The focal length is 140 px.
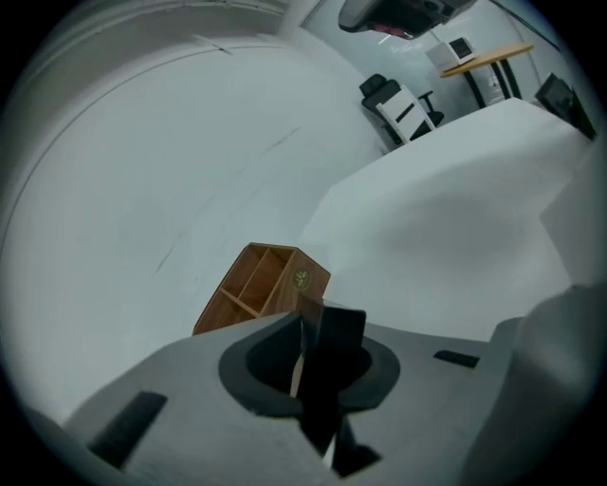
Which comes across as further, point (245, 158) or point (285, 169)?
point (285, 169)

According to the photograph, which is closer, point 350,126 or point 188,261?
point 188,261

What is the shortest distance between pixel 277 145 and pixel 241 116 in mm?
261

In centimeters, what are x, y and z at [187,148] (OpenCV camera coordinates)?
(-48.7, -39.2, 43.8)

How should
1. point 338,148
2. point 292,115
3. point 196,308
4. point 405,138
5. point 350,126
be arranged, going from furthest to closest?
point 350,126, point 338,148, point 292,115, point 405,138, point 196,308

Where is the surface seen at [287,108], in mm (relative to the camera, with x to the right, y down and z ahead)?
(-104, -893, 750)

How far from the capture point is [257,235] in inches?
22.54

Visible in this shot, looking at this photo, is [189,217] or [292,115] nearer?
[189,217]

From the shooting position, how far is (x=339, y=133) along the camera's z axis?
3.288 feet

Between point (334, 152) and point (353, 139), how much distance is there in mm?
427

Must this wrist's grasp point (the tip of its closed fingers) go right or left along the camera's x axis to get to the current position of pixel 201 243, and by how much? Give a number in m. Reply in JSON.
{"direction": "left", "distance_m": 0.375}

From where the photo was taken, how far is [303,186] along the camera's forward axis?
2.398 feet

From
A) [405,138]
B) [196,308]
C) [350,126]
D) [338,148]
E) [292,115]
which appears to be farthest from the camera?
[350,126]

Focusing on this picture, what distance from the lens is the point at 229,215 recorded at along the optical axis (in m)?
0.522

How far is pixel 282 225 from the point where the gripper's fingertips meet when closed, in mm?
555

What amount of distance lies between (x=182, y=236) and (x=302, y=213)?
52.5 cm

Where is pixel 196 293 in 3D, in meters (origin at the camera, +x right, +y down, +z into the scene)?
(-0.375, 0.183, 0.420)

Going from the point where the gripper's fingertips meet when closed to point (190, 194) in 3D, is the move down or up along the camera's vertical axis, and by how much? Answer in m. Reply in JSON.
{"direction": "up", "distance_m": 0.234}

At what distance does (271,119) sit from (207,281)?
2.962 ft

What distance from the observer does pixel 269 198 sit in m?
0.622

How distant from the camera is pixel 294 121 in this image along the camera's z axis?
763 millimetres

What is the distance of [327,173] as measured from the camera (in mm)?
847

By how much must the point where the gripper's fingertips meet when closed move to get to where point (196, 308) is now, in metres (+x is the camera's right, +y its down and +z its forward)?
(-0.383, 0.180, 0.300)

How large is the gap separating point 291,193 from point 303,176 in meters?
0.144

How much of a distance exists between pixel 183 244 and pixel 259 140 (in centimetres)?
59.4

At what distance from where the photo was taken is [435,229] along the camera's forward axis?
0.188 metres

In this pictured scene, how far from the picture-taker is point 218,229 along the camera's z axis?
1.616ft
